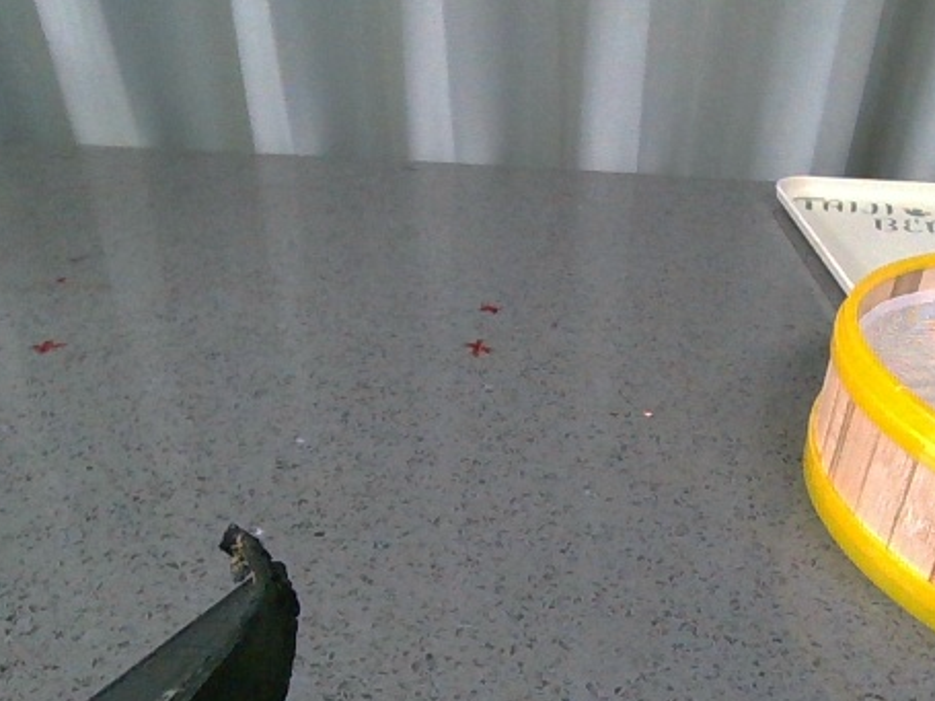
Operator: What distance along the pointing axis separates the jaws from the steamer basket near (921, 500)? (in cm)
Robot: 12.6 cm.
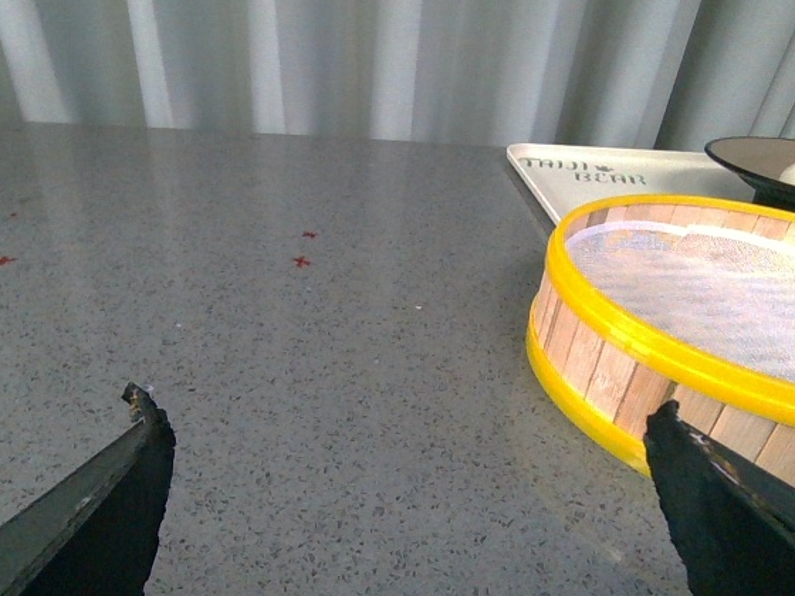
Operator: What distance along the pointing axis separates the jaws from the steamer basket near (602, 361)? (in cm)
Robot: 12.9 cm.
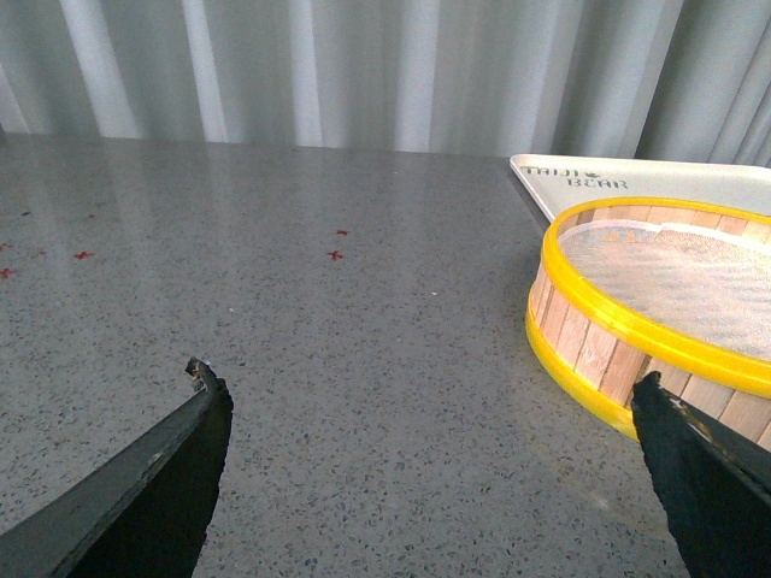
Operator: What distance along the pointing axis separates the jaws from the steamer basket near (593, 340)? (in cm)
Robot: 12.7 cm.
